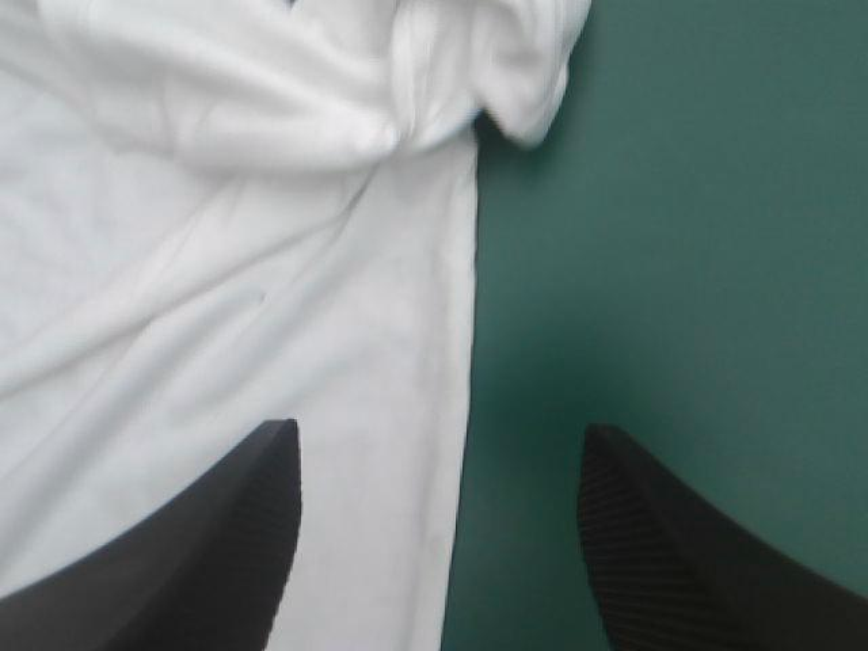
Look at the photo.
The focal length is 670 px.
up-down alignment to the white cloth @ <239, 176>, tool frame: 25 mm up.
fingertip plane to the white cloth @ <239, 176>: 148 mm.
